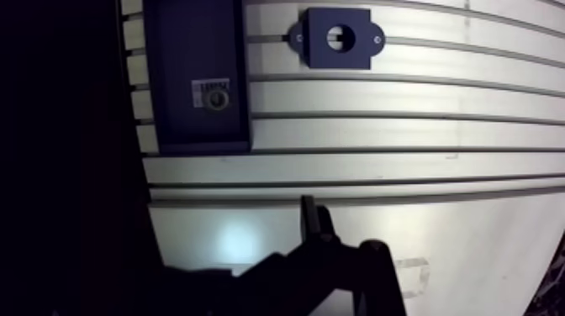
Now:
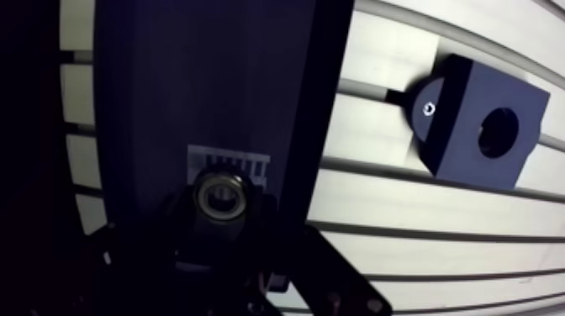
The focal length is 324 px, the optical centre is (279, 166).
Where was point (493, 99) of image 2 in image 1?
[329, 22]
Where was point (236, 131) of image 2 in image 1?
[212, 70]
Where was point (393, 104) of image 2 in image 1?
[283, 41]
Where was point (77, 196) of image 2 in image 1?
[137, 127]
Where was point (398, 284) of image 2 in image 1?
[334, 156]
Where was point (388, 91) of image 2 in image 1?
[281, 36]
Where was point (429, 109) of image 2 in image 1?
[299, 38]
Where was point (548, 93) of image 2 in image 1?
[368, 10]
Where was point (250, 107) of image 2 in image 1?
[216, 57]
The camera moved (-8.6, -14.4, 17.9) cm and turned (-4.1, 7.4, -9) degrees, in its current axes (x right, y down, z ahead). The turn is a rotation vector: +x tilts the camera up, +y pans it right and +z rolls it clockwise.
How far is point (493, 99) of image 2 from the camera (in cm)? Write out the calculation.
In image 1: (329, 22)
Lens distortion: too large to triangulate
Estimated depth ≈ 15.7 cm
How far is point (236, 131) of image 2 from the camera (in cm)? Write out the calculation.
In image 1: (212, 70)
Lens distortion: too large to triangulate
Estimated depth ≈ 18.6 cm
